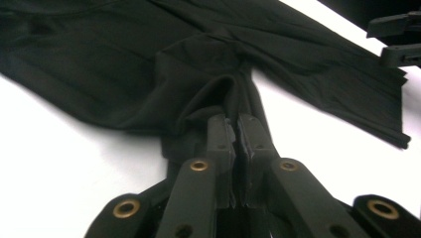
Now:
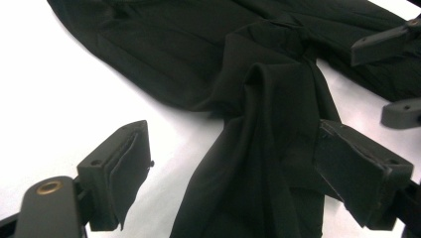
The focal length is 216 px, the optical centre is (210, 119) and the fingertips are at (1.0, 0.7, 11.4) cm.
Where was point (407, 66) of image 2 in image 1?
[333, 75]
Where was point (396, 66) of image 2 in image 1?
[323, 75]
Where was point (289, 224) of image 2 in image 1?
out of view
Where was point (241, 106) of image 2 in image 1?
[175, 126]
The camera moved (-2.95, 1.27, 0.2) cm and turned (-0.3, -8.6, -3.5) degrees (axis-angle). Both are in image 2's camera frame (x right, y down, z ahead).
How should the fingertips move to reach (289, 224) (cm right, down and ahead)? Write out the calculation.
In image 1: out of view, so can't triangulate
Depth by eye ≈ 11.2 cm
Right of the camera = (x - centre x) × depth / focal length = (289 - 210) × 11.2 / 216 = 4.1 cm
Down from the camera = (y - centre y) × depth / focal length = (224 - 119) × 11.2 / 216 = 5.4 cm
Offset = (right, down, depth) - fingertips = (4.1, 5.4, 11.2) - (1.0, 0.7, 11.4) = (3.1, 4.7, -0.2) cm
Between the fingers? no
